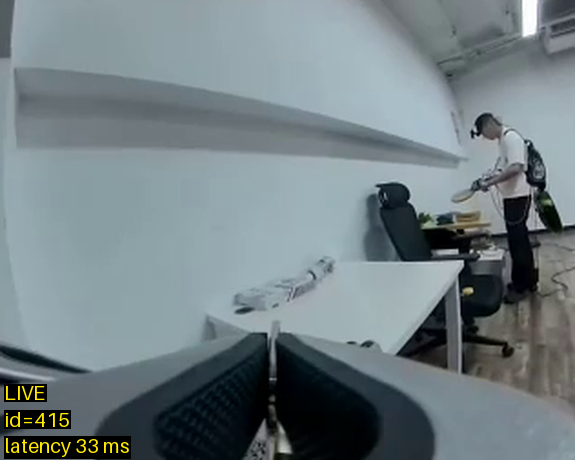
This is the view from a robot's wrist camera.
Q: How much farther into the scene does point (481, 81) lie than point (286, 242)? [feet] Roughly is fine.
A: 8 feet
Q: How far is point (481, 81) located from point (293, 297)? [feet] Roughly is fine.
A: 17 feet
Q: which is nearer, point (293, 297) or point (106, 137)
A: point (106, 137)
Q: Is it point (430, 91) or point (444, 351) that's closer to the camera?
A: point (444, 351)
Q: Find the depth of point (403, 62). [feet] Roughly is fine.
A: 8 feet
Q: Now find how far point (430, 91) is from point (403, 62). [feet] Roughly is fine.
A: 3 feet
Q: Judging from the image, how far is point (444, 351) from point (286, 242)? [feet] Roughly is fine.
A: 4 feet
